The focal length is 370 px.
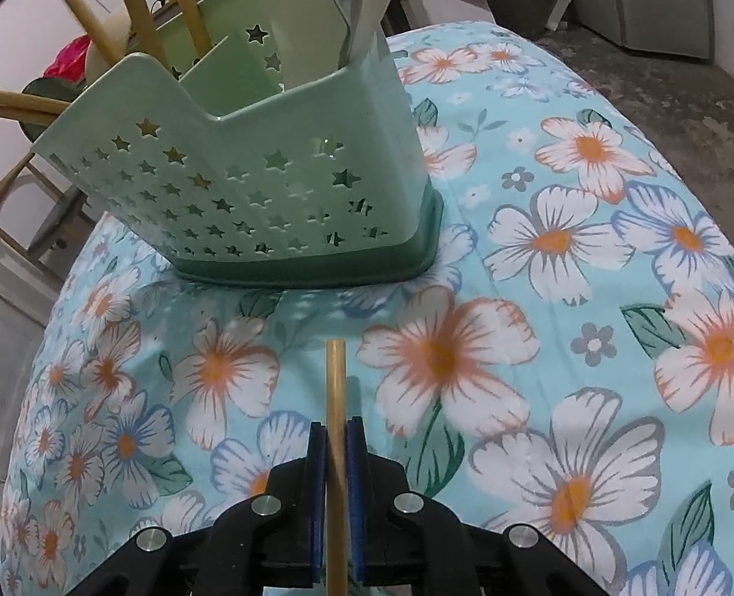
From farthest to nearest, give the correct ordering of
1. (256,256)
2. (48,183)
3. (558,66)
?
(48,183) → (558,66) → (256,256)

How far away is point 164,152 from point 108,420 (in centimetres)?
16.5

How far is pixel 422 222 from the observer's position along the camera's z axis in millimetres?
168

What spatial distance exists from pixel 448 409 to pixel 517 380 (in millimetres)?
27

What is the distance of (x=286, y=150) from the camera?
0.12m

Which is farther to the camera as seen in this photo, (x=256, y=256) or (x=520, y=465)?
(x=256, y=256)

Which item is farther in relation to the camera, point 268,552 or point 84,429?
point 84,429

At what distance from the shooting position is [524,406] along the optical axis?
4.65 inches

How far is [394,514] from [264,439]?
0.289 ft

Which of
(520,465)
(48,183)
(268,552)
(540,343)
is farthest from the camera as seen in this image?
(48,183)

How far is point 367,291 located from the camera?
170mm

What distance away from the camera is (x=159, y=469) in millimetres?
148

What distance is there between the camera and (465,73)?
239mm

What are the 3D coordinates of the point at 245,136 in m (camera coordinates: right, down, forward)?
(-0.038, -0.054, 0.110)

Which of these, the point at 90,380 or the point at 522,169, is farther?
the point at 90,380

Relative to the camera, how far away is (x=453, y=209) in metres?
0.18

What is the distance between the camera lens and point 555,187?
163mm

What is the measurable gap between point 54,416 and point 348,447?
263mm

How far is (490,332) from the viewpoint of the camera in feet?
0.45

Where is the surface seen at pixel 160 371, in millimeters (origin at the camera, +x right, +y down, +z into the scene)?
(-116, 39, 184)

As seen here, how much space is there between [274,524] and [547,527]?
86 mm

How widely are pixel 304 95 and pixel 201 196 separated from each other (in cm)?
7.1

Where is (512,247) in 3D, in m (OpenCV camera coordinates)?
(0.065, -0.023, 0.156)
